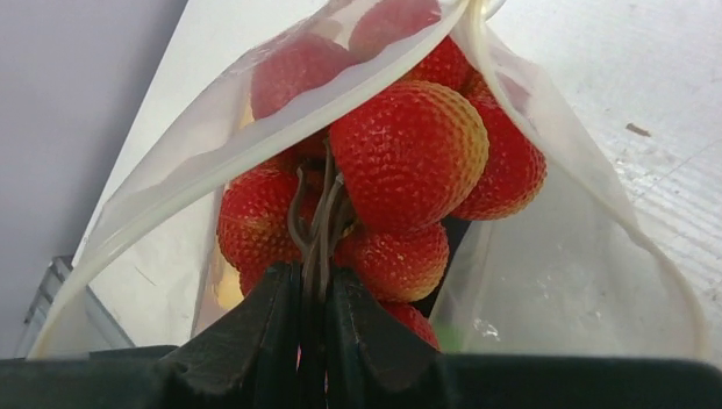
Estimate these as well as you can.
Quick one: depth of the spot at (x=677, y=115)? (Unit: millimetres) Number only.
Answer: 273
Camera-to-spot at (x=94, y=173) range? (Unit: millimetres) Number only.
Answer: 510
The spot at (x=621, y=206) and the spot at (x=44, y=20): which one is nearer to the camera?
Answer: spot at (x=621, y=206)
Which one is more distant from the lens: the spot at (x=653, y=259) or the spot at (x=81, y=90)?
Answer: spot at (x=81, y=90)
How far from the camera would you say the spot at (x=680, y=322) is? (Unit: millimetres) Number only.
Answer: 262
